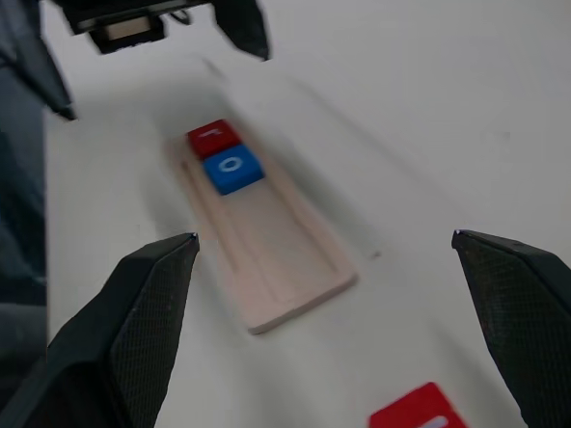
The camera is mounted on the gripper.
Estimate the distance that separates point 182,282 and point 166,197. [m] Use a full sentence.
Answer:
Going straight from point 182,282 to point 166,197 covers 0.176 meters.
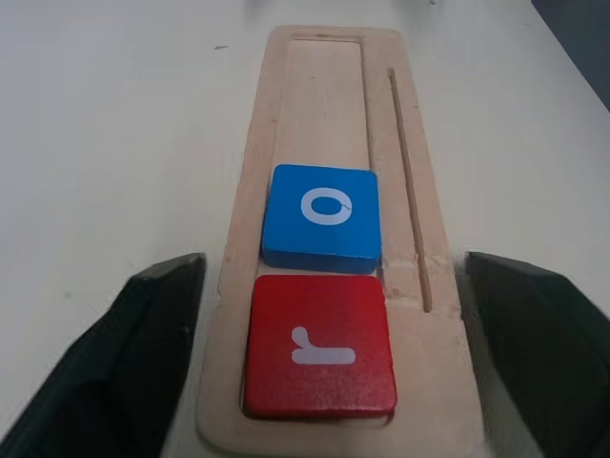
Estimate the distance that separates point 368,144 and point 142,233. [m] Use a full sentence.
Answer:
Going straight from point 368,144 to point 142,233 covers 0.085 meters.
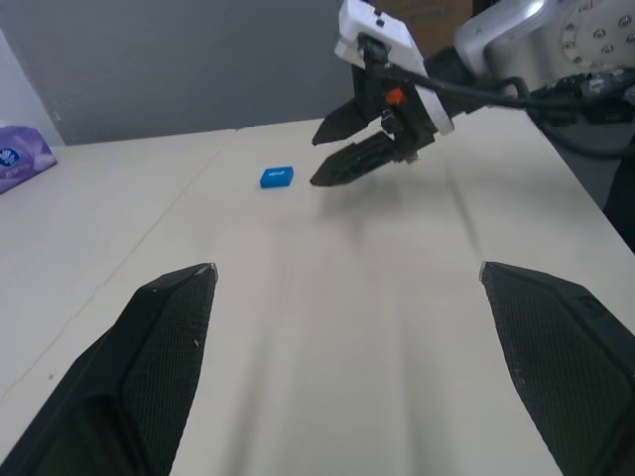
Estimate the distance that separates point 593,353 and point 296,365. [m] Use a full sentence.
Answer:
Going straight from point 593,353 to point 296,365 covers 0.192 meters.
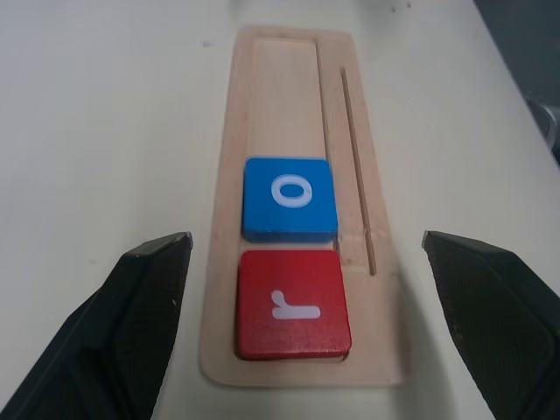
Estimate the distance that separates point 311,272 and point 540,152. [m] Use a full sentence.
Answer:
Going straight from point 311,272 to point 540,152 covers 0.138 meters.
